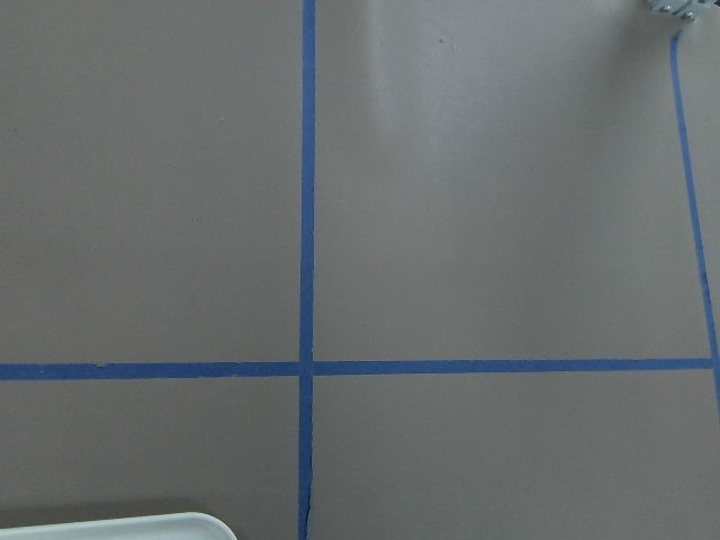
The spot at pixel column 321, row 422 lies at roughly 37.4 centimeters from the camera.
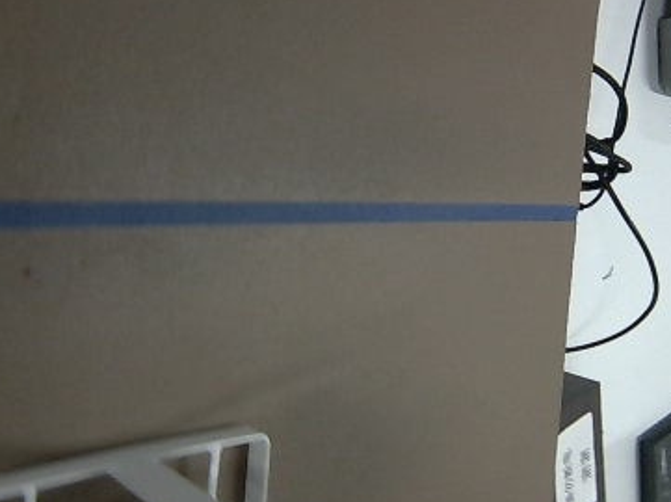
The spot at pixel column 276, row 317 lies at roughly 40.0 centimeters from the camera.
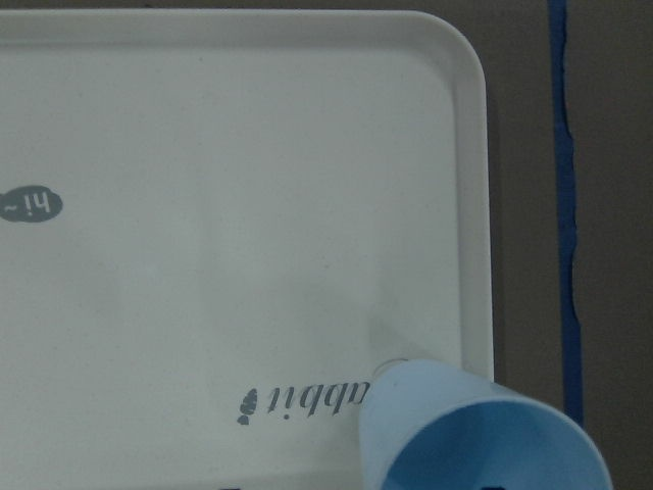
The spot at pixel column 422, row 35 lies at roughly 21.9 centimeters from the camera.
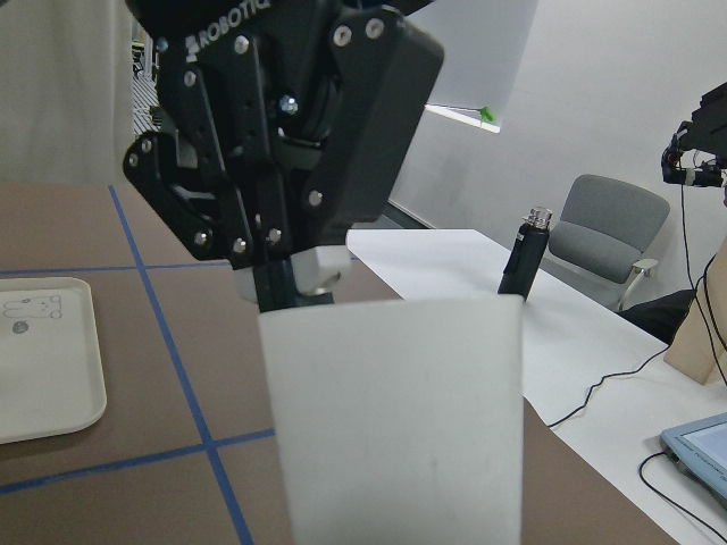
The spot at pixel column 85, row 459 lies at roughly 47.7 centimeters from the camera.
